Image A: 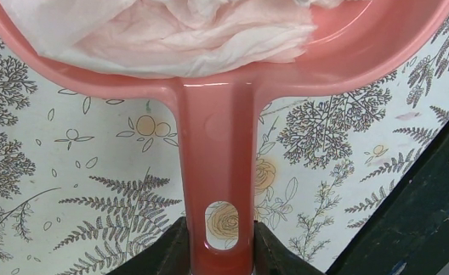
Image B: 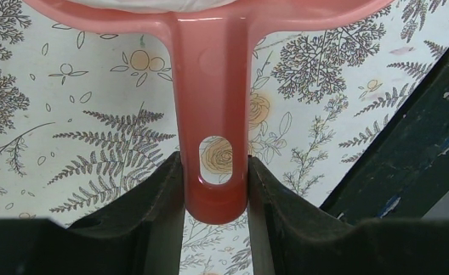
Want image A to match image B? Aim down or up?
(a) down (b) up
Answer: a
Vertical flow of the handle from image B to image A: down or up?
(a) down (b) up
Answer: a
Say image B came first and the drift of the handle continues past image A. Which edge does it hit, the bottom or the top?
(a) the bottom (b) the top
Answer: a
